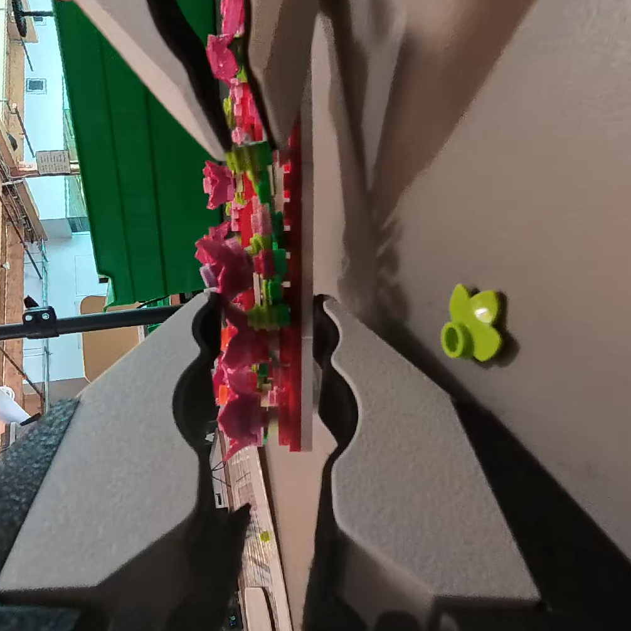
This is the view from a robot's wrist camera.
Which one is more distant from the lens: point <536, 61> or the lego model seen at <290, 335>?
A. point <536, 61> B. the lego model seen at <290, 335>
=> B
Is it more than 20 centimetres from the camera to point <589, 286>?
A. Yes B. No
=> B
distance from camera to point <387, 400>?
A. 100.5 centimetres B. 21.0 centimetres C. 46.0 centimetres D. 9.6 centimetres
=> D
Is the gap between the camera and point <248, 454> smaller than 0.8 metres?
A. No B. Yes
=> B
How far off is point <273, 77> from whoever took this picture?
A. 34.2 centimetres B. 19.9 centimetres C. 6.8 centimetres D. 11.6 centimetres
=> D
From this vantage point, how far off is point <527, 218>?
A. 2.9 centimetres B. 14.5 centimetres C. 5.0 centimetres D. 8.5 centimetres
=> D
